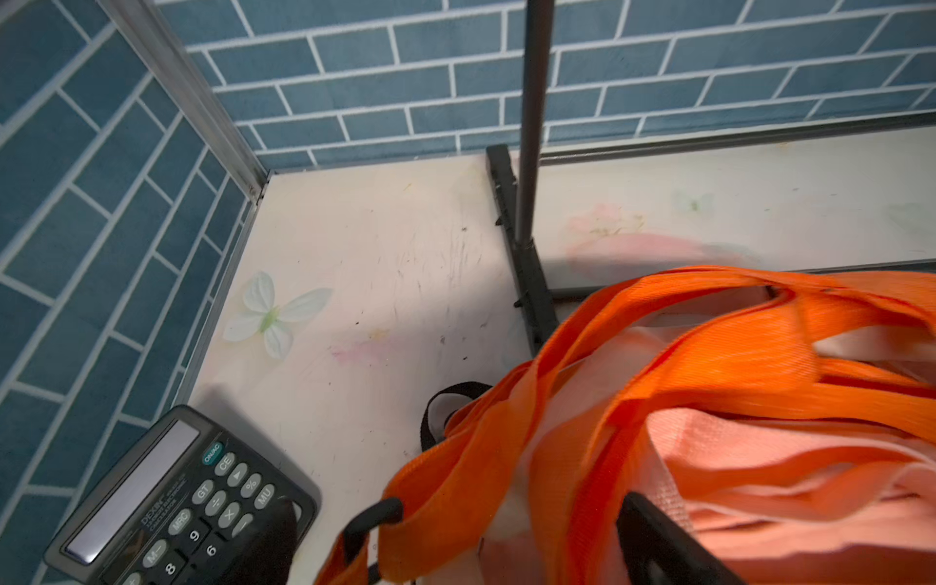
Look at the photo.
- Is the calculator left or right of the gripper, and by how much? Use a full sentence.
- The left/right displacement of the calculator relative to the tool tip is 20.2 cm to the left.
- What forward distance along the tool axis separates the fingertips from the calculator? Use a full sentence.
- The gripper's remaining advance to be level with the calculator is 10.4 cm.
